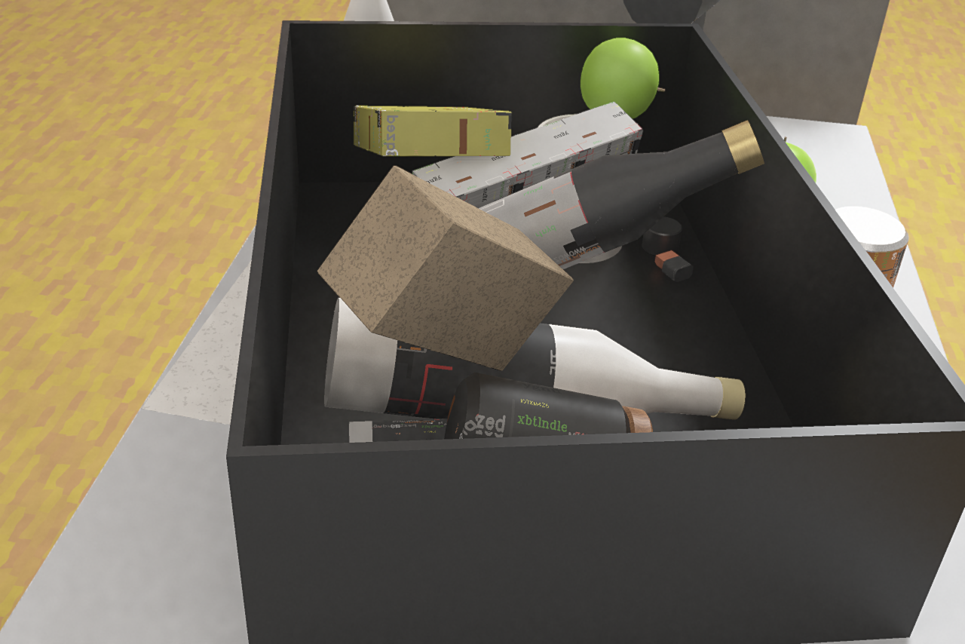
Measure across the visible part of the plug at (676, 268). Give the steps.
Real size ≈ 3.4 cm
Edge pixels: (659, 255), (688, 277)
Apparent size = √((688 - 659)² + (277 - 255)²) = 36 px
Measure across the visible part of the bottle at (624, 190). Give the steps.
Real size ≈ 5.6 cm
Edge pixels: (609, 155), (643, 234)
Apparent size = √((643 - 609)² + (234 - 155)²) = 86 px
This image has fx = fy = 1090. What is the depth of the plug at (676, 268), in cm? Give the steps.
Distance = focal length × real size / apparent size = 1090 × 3.4 / 36 = 102.9 cm
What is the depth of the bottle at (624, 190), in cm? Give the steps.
Distance = focal length × real size / apparent size = 1090 × 5.6 / 86 = 71.0 cm
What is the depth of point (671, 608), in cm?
63.1
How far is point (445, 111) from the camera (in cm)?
85.3
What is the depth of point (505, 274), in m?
0.627
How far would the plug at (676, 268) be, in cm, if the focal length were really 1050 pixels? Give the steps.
Distance = focal length × real size / apparent size = 1050 × 3.4 / 36 = 99.2 cm
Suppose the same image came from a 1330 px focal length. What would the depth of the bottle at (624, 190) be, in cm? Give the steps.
Distance = focal length × real size / apparent size = 1330 × 5.6 / 86 = 86.6 cm
